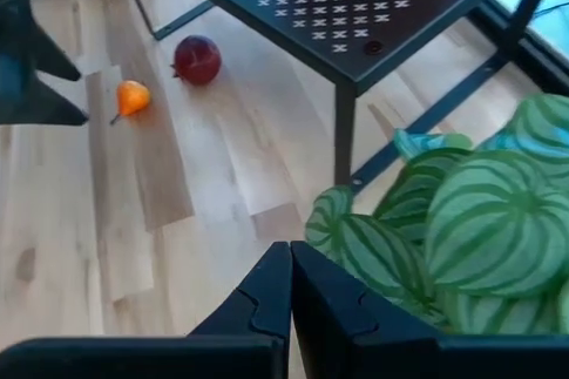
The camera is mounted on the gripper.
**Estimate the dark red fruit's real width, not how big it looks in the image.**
Around 4.4 cm across.

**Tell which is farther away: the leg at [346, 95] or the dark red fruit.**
The dark red fruit.

